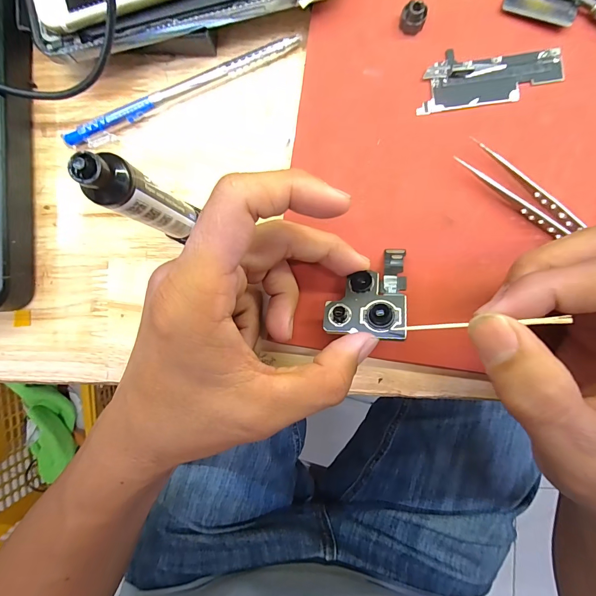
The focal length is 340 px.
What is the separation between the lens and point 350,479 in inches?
15.92

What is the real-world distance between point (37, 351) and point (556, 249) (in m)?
0.266

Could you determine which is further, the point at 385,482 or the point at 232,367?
the point at 385,482

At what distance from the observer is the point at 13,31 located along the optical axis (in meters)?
0.175

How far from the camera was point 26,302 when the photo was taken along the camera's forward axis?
0.194 meters

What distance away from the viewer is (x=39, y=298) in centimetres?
19.6

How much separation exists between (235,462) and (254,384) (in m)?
0.225

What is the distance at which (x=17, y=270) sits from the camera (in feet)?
0.601

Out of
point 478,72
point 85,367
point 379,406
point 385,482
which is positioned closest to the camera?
point 478,72

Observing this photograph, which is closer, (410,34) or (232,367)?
(232,367)

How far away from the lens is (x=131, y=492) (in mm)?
150

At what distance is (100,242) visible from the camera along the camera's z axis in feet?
0.648

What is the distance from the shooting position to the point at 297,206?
0.408ft

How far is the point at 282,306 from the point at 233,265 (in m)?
0.055

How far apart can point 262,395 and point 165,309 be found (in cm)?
4.9

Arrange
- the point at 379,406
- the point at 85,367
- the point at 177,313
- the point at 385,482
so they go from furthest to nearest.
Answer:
the point at 379,406, the point at 385,482, the point at 85,367, the point at 177,313

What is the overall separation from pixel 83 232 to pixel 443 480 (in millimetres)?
389

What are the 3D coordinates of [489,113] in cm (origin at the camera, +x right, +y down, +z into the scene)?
(9.9, -9.5, 17.3)

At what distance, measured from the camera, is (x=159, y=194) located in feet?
0.440

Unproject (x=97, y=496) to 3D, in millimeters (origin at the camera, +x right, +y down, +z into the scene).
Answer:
(-90, 89, 150)

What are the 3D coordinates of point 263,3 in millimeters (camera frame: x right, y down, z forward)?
(-17, -143, 164)

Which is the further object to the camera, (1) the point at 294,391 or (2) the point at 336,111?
(2) the point at 336,111

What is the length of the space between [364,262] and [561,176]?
113mm
